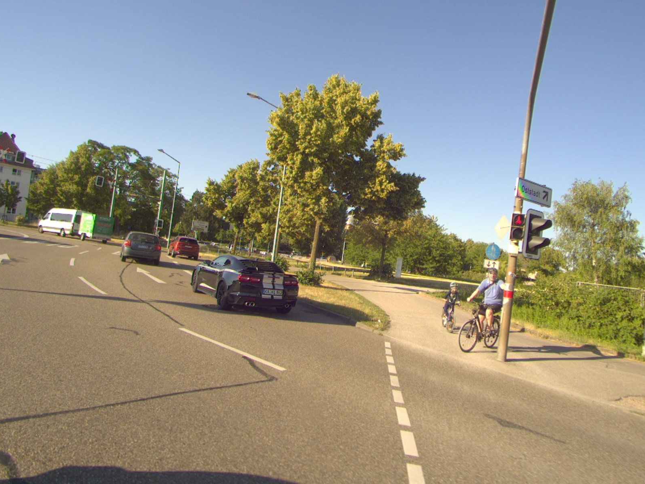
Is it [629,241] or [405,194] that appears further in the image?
[629,241]

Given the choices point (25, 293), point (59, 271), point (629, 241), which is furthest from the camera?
point (629, 241)

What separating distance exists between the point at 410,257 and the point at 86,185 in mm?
46062

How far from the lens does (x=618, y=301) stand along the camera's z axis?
46.6 ft

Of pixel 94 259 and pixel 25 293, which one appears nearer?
pixel 25 293

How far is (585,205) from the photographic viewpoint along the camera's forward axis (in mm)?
34971

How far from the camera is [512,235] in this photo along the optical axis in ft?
26.8

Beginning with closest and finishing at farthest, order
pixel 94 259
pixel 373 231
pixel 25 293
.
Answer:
1. pixel 25 293
2. pixel 94 259
3. pixel 373 231

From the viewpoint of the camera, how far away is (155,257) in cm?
1916

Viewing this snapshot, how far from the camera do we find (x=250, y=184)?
29.2 meters

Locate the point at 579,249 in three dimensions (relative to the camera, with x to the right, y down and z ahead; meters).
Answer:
(23.39, 0.65, 35.03)

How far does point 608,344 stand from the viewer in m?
11.5

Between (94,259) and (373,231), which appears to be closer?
(94,259)

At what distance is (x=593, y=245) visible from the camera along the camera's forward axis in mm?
35126

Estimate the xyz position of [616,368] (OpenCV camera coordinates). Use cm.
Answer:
(670, 277, 866)

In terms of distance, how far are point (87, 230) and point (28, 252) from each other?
66.6ft

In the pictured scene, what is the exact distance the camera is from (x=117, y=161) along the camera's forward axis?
59.4m

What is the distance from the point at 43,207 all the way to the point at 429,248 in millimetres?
58759

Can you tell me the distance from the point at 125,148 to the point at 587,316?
6516 centimetres

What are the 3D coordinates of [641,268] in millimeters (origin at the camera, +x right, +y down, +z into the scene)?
(27932, 2202, 33409)

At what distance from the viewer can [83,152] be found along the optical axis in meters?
53.5

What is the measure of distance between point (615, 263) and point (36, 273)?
40889 millimetres

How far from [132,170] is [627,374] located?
6464 centimetres
